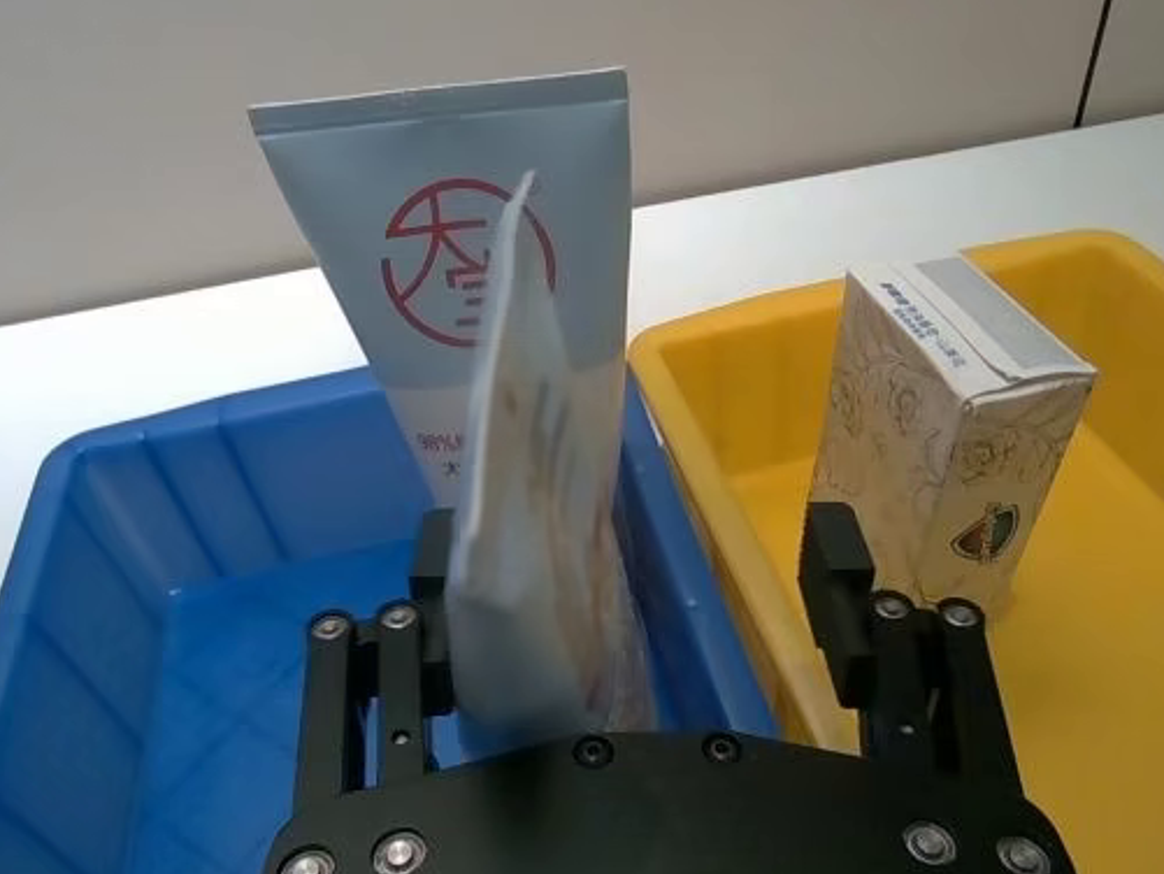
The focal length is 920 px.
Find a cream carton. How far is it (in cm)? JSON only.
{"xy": [958, 393], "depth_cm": 20.1}
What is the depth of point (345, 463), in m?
0.29
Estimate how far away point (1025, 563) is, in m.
0.30
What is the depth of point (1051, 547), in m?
0.30
